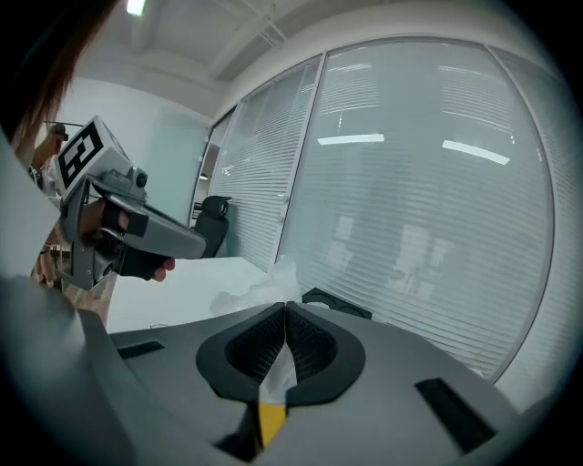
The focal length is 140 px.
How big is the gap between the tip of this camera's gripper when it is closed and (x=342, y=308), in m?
0.34

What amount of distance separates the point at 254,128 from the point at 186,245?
3.685 ft

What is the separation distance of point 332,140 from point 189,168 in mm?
2048

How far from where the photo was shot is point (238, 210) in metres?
0.88

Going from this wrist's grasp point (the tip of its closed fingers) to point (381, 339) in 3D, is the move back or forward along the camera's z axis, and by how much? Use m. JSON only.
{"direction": "back", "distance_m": 0.056}

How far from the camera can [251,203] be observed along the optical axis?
2.609 ft

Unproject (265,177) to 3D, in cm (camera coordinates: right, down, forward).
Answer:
(-14.9, -30.6, 74.0)

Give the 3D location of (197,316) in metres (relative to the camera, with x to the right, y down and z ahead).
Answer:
(-0.242, 0.216, 0.279)

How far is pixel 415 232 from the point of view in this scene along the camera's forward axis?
1.055 feet

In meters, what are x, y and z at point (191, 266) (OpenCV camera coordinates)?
(-0.427, 0.146, 0.504)

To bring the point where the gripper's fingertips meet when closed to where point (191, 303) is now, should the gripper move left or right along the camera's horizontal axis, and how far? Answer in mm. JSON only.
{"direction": "left", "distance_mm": 276}

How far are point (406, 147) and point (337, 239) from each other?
1.317 feet

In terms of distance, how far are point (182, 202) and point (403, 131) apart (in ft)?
7.82

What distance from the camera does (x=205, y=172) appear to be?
5.805ft

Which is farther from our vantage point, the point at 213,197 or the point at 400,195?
the point at 213,197

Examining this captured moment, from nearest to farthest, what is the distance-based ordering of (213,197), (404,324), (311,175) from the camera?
(404,324) → (311,175) → (213,197)

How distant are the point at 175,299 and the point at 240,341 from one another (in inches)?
16.17

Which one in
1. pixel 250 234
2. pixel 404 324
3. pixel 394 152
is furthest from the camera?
pixel 250 234

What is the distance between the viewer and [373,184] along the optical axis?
408 mm

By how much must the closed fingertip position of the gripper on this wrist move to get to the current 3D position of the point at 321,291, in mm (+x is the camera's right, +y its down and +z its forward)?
(103, 143, 319)

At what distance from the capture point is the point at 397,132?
34.7 centimetres

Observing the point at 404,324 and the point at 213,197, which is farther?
the point at 213,197

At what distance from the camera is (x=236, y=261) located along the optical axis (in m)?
0.70

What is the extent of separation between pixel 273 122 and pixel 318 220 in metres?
0.73

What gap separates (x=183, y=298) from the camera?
1.033 ft

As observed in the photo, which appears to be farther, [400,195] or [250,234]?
[250,234]

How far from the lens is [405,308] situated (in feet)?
1.03
